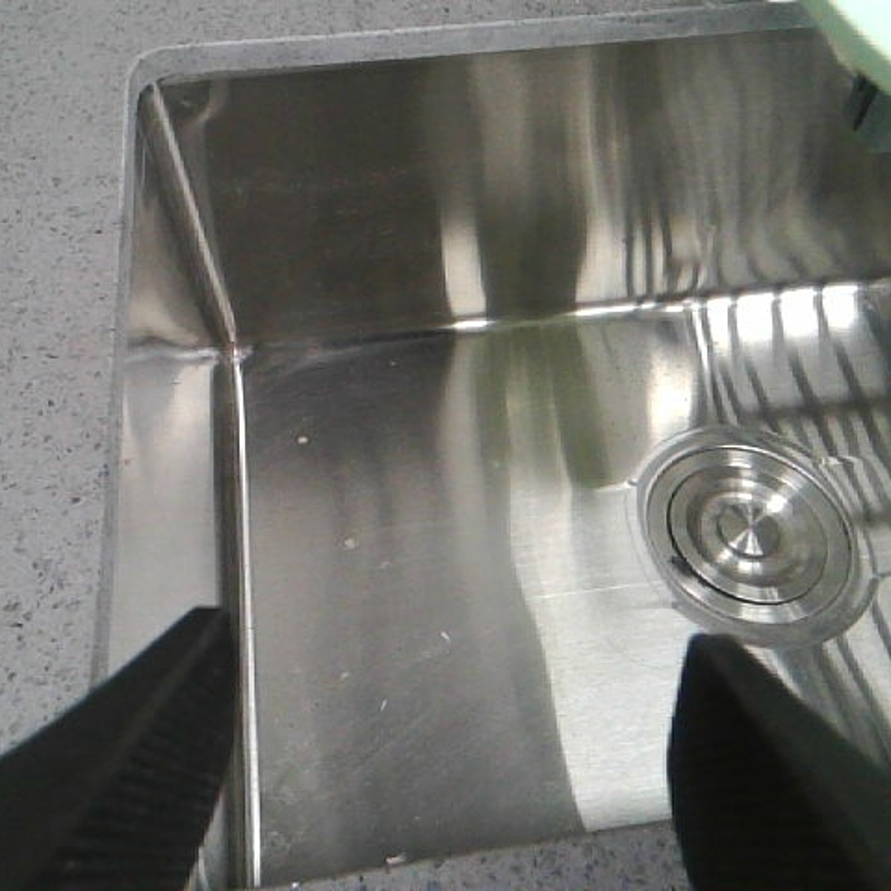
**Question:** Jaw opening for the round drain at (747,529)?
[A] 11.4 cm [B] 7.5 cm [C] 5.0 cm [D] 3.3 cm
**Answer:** [A] 11.4 cm

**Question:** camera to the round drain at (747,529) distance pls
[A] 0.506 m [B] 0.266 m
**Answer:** [A] 0.506 m

